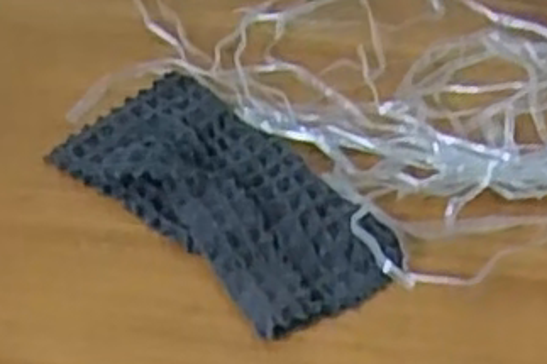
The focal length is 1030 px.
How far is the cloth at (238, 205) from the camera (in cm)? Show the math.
Edges: (115, 108), (358, 306)
True size ≈ 16.6 cm
Size in the image = √((358 − 115)² + (306 − 108)²) = 313 px
Depth = focal length × true size ÷ size in the image = 1030 × 16.6 ÷ 313 = 54.6 cm
